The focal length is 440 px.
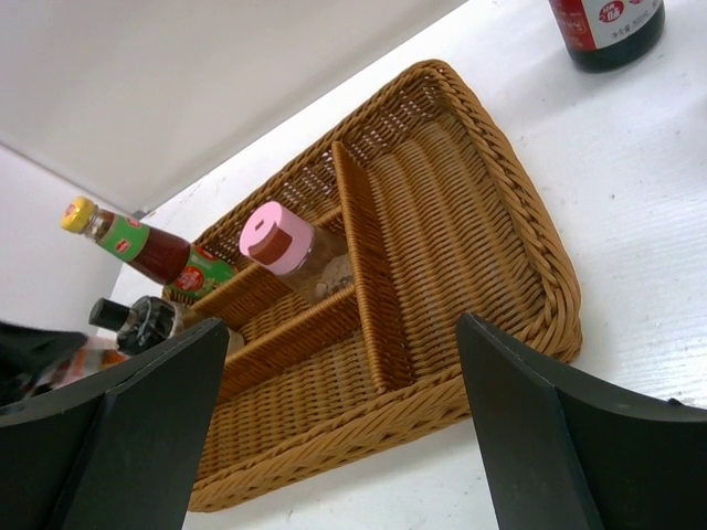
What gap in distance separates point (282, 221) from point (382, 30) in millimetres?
381

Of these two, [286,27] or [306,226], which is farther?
[286,27]

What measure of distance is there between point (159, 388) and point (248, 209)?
394mm

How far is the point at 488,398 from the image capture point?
115mm

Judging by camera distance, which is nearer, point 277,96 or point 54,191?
point 277,96

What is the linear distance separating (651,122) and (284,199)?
332mm

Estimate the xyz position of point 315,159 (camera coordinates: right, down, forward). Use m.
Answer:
(-0.040, -0.110, 0.437)

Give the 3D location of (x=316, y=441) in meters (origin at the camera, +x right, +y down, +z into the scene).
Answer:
(-0.024, 0.107, 0.270)

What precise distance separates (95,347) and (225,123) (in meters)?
0.405

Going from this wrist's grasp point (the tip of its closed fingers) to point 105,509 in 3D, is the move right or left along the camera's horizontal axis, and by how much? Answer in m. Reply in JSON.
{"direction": "left", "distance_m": 0.040}

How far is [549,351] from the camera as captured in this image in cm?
20.8

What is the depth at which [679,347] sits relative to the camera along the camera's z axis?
0.742ft

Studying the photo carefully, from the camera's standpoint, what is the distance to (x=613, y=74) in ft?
1.064

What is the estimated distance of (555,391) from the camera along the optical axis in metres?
0.080

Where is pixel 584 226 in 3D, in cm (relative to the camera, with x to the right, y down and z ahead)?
(15.3, -2.8, 28.7)

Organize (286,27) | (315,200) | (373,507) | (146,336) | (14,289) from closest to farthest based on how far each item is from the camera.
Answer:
(373,507), (146,336), (315,200), (286,27), (14,289)

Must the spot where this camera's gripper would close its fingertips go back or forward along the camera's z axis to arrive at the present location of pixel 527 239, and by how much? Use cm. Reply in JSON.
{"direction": "forward", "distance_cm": 9.2}

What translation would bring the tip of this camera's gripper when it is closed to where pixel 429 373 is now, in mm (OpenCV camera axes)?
(56, 54, 154)

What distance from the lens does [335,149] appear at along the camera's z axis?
0.402m

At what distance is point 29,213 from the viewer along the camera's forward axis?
2.603 feet

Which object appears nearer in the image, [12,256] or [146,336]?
[146,336]

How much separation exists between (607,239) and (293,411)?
10.68 inches

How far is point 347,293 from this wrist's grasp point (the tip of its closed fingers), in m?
0.167

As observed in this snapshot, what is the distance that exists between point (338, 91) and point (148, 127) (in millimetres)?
349

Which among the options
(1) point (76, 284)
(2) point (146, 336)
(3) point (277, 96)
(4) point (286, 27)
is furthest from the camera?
(1) point (76, 284)

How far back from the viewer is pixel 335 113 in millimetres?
566

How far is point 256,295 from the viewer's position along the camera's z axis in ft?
1.443
